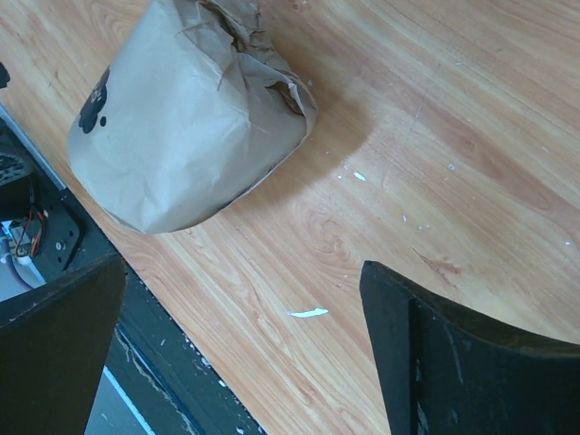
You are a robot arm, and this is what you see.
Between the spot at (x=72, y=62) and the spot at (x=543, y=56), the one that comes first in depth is the spot at (x=543, y=56).
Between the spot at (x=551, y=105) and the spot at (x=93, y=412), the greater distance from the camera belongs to the spot at (x=93, y=412).
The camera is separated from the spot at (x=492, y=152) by 23.0 cm.
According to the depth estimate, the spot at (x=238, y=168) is 21.5 cm from the camera.
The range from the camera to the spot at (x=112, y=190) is 22.7 cm.
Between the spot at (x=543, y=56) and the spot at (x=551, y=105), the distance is 2.5 cm.
